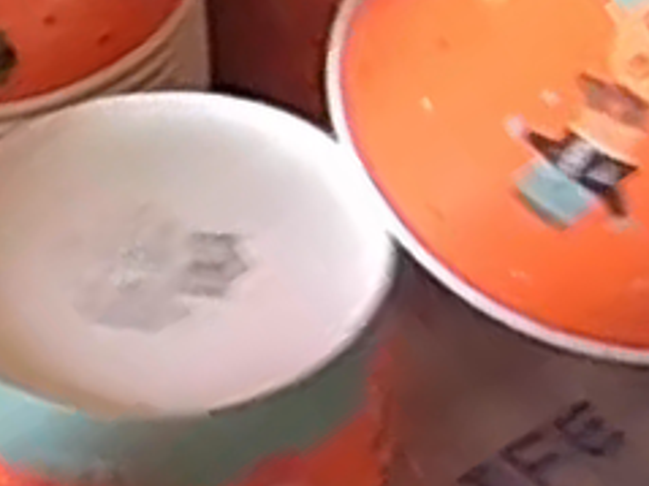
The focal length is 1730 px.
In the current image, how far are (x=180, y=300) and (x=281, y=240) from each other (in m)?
0.035

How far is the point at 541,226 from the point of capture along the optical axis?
18.40 inches

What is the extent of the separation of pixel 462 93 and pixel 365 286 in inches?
2.49

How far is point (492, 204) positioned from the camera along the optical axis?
471 millimetres

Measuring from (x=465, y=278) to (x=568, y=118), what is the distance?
6.7 centimetres

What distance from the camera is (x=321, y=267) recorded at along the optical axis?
49.4 cm

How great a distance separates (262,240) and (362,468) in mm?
73

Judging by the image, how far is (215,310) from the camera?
19.30 inches

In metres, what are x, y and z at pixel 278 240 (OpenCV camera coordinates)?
(-0.013, -0.001, 0.503)

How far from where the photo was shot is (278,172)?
0.515 metres

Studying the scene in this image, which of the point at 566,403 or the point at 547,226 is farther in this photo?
the point at 566,403

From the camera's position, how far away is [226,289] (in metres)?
0.496

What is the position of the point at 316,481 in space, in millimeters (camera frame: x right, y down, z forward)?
(-2, 67, 486)

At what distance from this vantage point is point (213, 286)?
0.495 m

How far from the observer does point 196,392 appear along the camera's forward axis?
0.473 meters

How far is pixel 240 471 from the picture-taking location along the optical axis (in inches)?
18.20

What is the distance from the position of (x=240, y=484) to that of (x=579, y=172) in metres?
0.124

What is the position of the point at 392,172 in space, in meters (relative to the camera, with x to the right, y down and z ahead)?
(0.019, -0.020, 0.490)

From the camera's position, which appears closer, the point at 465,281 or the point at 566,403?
the point at 465,281

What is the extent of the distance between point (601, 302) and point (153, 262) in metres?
0.129
